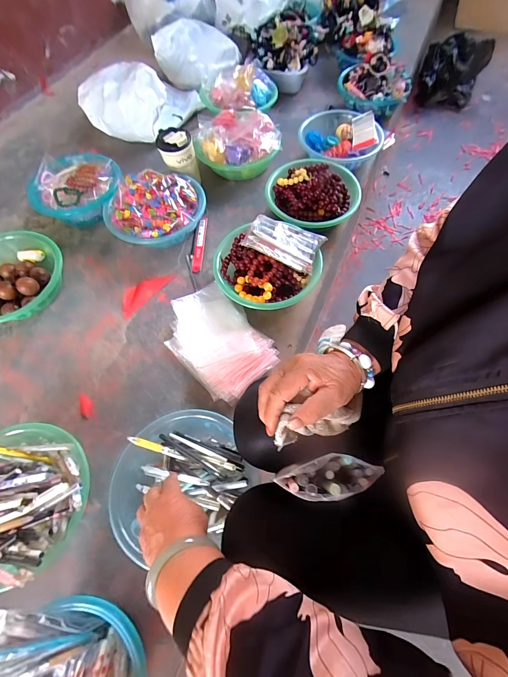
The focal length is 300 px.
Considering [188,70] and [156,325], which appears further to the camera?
[188,70]

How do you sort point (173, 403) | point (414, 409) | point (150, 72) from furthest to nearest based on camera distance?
point (150, 72)
point (173, 403)
point (414, 409)

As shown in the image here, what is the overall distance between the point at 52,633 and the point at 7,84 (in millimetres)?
1569

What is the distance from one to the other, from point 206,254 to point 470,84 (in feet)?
4.98

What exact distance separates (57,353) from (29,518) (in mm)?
339

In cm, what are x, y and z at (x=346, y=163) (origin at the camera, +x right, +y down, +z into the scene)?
(26.0, -47.9, 81.6)

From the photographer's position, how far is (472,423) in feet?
0.61

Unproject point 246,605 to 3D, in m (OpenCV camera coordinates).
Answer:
(-0.004, 0.223, 0.248)

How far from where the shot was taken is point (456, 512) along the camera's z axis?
0.606ft

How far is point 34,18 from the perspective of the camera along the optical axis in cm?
118.3

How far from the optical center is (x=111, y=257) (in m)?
0.82

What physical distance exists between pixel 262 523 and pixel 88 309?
0.64 m

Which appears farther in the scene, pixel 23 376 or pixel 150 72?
pixel 150 72

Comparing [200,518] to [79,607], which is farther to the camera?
[79,607]

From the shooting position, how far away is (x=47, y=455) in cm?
57.0

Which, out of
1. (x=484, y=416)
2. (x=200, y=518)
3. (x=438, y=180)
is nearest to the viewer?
(x=484, y=416)

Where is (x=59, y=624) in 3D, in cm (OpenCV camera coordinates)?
(-26.1, 39.4, 43.6)

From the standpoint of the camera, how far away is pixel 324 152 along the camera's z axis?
0.85 meters

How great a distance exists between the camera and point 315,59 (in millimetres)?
1057

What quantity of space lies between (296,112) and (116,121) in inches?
23.08

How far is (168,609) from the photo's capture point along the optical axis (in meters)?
0.29

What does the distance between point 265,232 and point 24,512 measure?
64.2 cm

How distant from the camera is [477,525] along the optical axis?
0.17 meters
